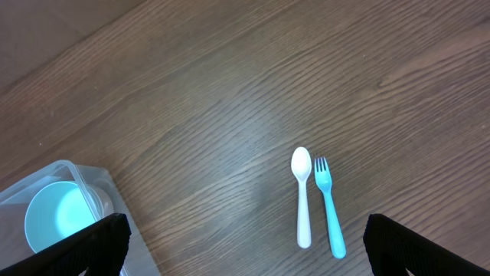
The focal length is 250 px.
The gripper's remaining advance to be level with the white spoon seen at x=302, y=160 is 28 centimetres.
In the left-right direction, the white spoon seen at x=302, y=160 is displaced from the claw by 9 centimetres to the right.
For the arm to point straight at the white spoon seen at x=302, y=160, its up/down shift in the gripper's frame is 13 centimetres down.
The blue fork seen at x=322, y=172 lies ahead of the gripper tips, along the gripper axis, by 27 centimetres.
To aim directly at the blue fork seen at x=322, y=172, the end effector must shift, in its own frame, down.
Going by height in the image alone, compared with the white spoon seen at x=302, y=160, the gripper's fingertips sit lower.
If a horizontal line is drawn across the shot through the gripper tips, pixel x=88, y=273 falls below it.
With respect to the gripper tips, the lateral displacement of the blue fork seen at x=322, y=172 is 13 centimetres to the right.
